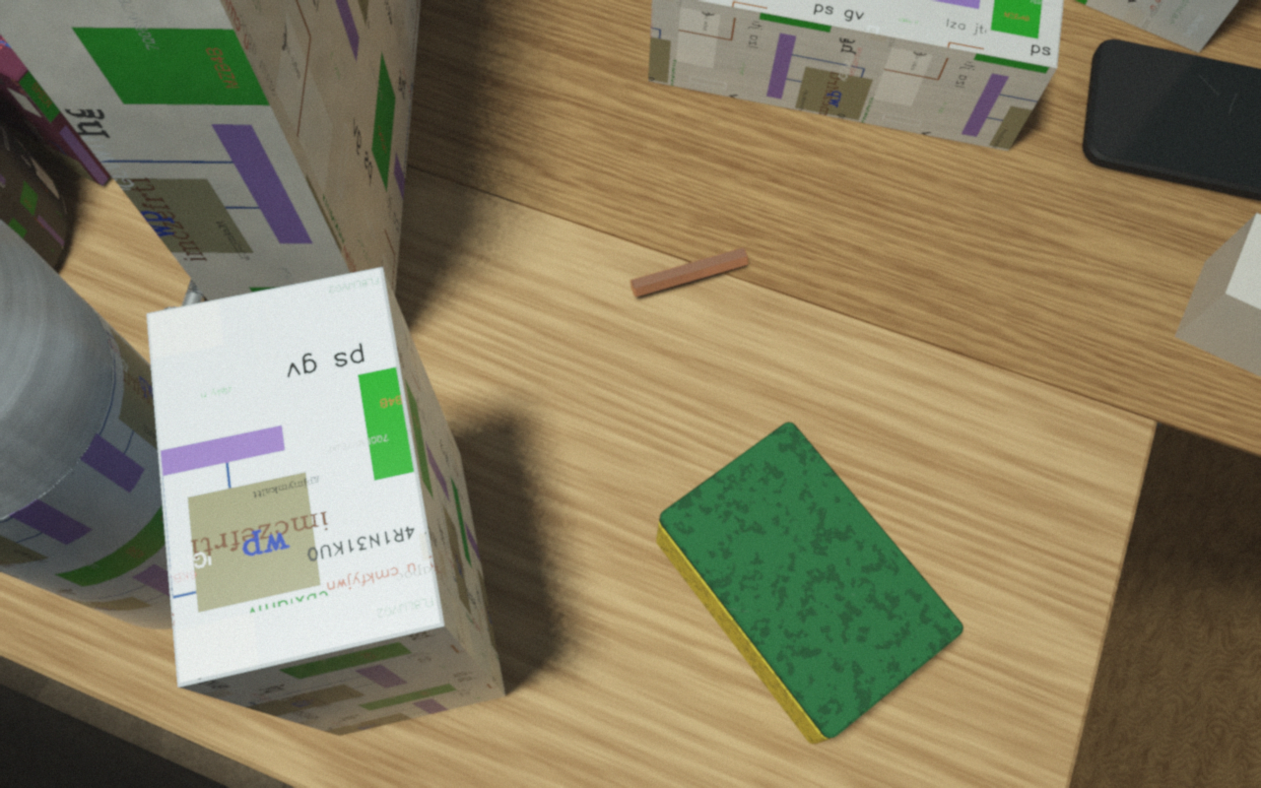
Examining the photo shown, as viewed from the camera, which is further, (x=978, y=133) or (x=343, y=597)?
(x=978, y=133)

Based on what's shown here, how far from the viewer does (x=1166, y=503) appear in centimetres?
117.6

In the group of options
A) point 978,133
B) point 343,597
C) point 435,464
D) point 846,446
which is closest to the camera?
point 343,597

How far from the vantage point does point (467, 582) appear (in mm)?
346

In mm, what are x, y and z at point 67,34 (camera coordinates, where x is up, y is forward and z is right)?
(88, 268, -138)

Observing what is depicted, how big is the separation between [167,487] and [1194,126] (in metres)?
0.454

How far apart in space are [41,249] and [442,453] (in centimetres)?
22.0

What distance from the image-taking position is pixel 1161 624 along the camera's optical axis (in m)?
1.073

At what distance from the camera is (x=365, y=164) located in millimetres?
408

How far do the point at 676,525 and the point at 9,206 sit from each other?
0.942 ft

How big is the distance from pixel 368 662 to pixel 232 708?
0.516 feet

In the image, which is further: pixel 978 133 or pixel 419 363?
pixel 978 133

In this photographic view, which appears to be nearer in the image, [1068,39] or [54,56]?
[54,56]

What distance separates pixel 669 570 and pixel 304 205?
192mm

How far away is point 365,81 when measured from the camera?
0.406 m

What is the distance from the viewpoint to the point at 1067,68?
1.683ft

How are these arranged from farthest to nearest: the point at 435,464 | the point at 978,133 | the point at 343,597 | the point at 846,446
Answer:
the point at 978,133 → the point at 846,446 → the point at 435,464 → the point at 343,597

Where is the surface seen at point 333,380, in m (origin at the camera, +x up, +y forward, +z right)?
(0.003, 0.279, -0.076)

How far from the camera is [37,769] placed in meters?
0.794

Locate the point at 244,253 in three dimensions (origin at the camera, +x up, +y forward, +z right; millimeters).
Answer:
(48, 372, -131)

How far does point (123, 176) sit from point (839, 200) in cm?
29.2

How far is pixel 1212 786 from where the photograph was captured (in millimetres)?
869

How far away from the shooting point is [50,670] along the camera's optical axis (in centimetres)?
40.8
